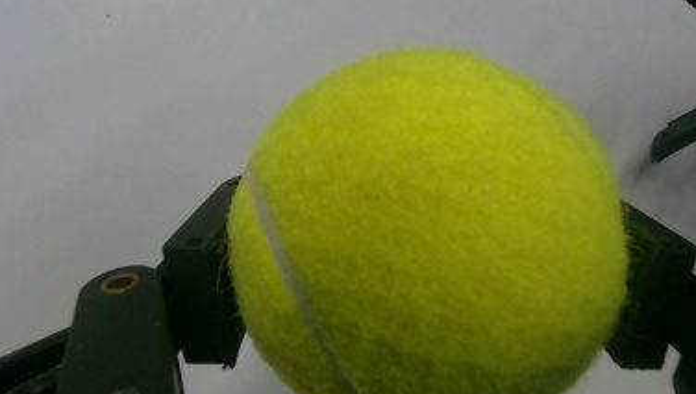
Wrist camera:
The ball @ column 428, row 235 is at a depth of 5.2cm.
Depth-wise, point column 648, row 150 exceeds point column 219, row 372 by 9.8cm.
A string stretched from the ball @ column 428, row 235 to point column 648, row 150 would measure 31.1cm.
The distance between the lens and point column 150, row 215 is 20.2cm.
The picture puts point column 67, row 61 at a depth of 22.3cm.
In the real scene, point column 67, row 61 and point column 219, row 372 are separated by 18.4cm, point to point.
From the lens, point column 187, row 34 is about 24.3cm away.
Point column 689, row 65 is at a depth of 32.0cm.
